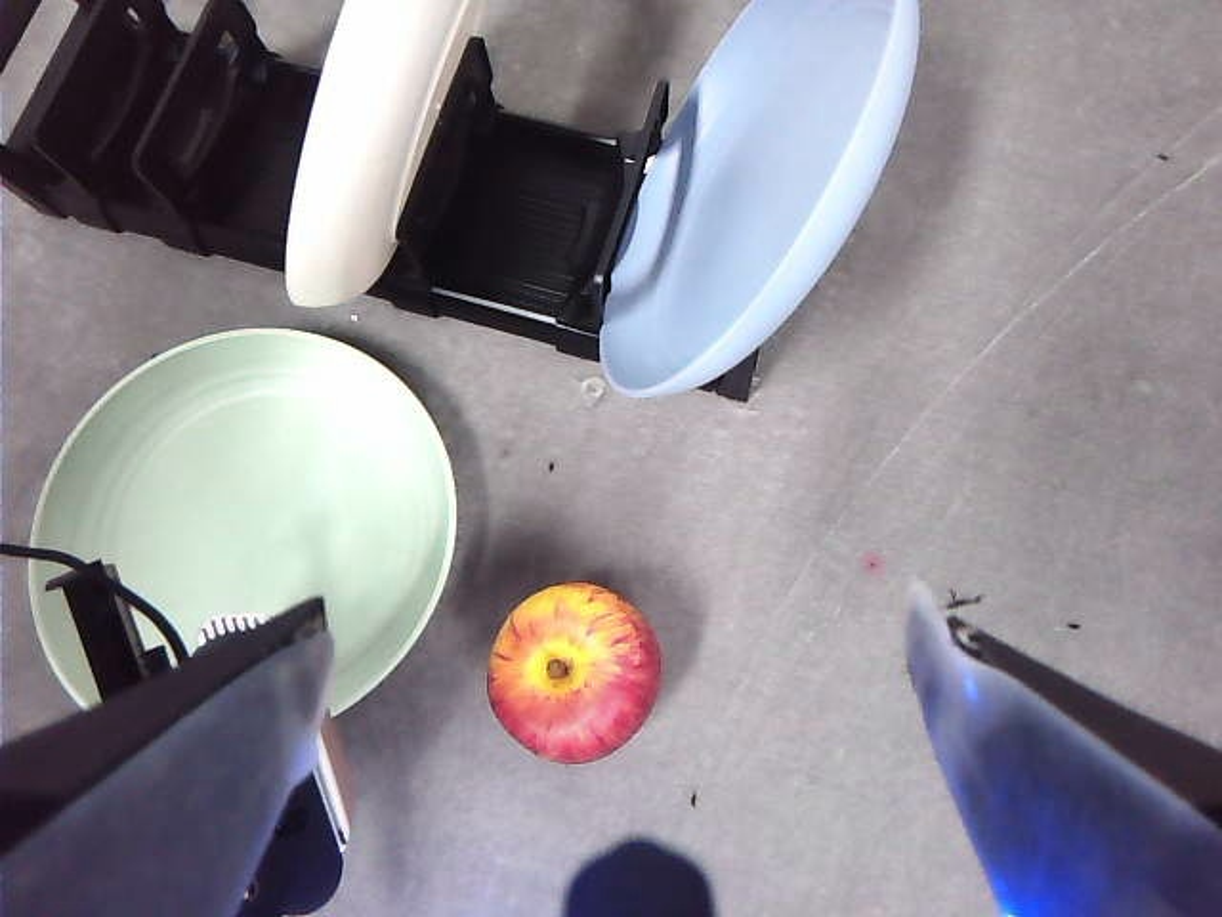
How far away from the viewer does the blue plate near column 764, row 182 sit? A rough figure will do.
368mm.
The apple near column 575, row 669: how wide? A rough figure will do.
68mm.
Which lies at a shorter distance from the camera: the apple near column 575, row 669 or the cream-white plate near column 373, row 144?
The cream-white plate.
